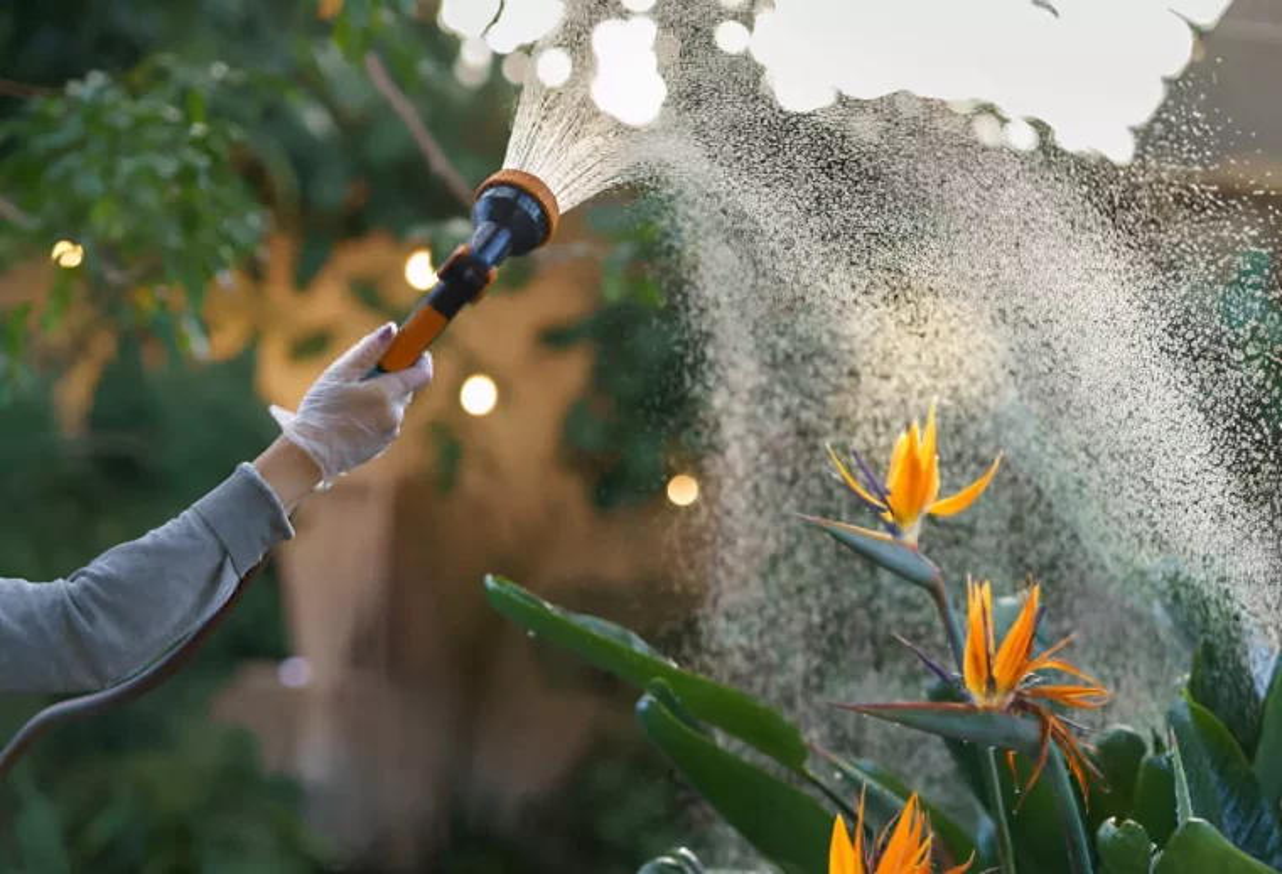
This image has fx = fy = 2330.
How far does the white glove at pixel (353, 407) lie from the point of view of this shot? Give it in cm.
158 centimetres.

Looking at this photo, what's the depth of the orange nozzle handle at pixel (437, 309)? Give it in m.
1.53 metres.

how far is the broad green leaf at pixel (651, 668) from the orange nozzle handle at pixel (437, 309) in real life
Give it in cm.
48 centimetres.

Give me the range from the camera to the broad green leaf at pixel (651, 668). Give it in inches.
75 inches.

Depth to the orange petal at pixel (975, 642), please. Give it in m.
1.52 metres.

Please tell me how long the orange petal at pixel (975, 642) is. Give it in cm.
8 centimetres.

